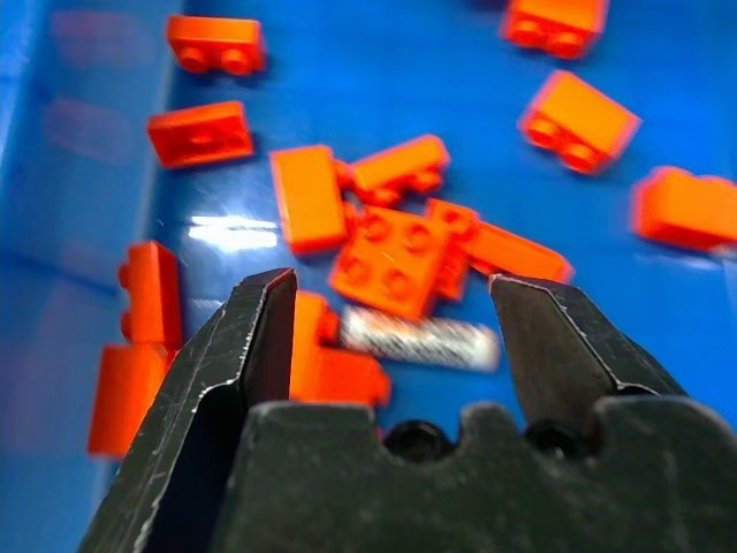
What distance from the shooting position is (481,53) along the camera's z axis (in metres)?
0.19

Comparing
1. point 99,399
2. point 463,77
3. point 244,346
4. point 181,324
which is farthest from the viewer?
point 463,77

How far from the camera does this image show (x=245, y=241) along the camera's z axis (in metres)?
0.16

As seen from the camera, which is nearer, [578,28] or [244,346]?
[244,346]

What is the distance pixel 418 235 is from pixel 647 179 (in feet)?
0.33

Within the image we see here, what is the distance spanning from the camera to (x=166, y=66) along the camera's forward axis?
0.17m

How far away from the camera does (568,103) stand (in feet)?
0.53

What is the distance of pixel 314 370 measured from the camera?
0.449ft

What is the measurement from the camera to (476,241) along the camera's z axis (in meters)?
0.15

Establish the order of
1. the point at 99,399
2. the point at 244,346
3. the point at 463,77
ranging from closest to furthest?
the point at 244,346 < the point at 99,399 < the point at 463,77

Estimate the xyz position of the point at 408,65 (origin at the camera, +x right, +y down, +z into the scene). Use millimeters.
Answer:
(18, -86, 184)

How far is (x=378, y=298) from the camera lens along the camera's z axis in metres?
0.14

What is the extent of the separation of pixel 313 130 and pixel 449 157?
5.3 centimetres

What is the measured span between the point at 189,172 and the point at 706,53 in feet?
0.71

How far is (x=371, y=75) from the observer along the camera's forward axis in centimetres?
18.1

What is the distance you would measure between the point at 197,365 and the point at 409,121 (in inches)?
5.47

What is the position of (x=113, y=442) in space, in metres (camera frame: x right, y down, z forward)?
(-0.069, 0.046, 0.124)

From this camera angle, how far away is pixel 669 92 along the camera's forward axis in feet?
0.61

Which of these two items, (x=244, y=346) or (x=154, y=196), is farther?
(x=154, y=196)

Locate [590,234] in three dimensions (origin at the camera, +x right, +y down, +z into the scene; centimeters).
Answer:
(8.4, -1.5, 16.7)

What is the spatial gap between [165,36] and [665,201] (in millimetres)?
196

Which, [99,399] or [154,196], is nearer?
[99,399]

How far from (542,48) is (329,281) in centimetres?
13.1
